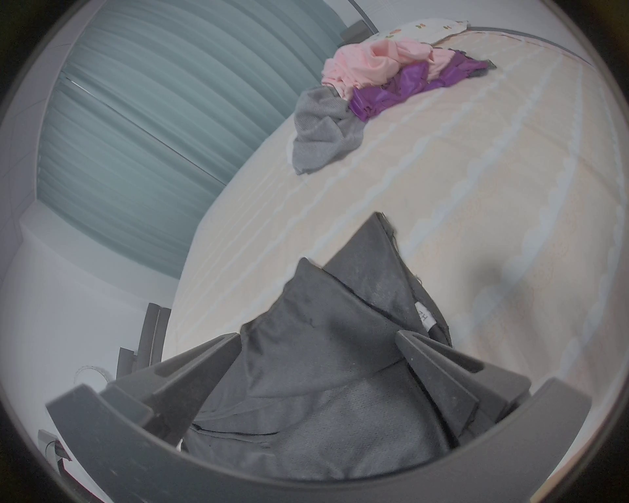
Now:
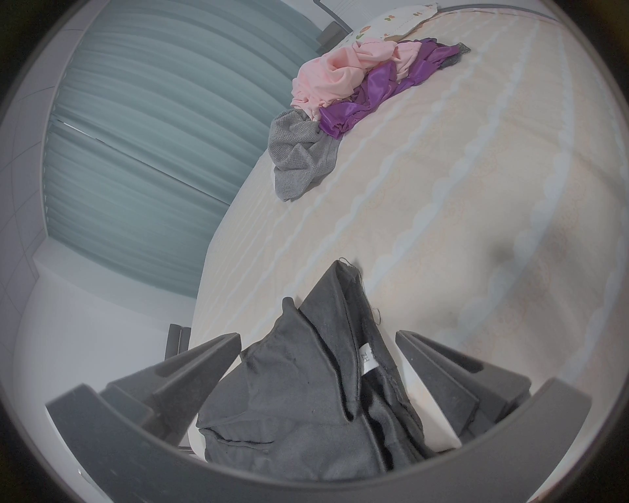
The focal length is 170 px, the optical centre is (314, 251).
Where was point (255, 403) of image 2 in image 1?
[255, 385]
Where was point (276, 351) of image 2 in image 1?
[289, 322]
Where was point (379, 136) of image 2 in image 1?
[410, 122]
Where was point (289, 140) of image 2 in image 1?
[318, 112]
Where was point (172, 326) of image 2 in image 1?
[151, 306]
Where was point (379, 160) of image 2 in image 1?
[411, 141]
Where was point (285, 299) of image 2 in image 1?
[301, 260]
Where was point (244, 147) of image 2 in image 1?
[248, 128]
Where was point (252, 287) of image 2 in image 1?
[255, 257]
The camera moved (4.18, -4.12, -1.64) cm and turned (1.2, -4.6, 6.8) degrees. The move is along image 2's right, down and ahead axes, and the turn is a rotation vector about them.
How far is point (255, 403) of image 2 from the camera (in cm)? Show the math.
Match in image 1: (255, 385)
Lens distortion: too large to triangulate
Depth ~ 16.7 cm
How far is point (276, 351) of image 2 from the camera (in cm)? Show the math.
Match in image 1: (289, 322)
Lens distortion: too large to triangulate
Depth ~ 18.2 cm
